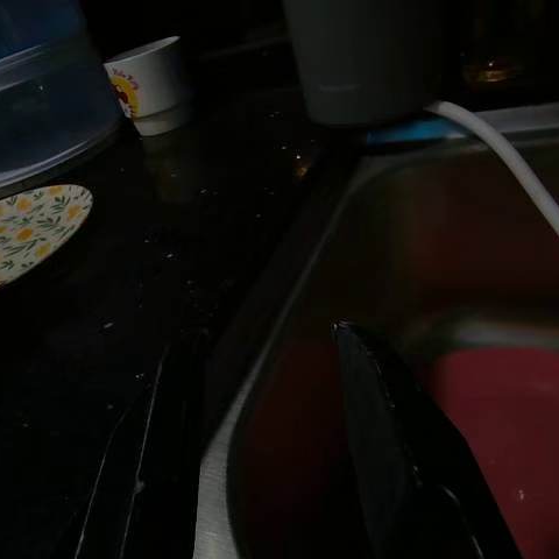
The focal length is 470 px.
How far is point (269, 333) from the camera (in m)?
0.249
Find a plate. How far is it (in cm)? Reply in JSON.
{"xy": [1, 239], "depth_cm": 39.7}
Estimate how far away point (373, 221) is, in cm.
36.0
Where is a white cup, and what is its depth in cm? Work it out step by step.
Location: (147, 75)
Opposite edges: (120, 100), (184, 78)
Apparent size = √((184 - 120)² + (100 - 78)²) = 68 px
Real size ≈ 7.4 cm
Distance from the camera = focal length × real size / apparent size = 470 × 7.4 / 68 = 51.1 cm
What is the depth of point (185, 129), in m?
0.504
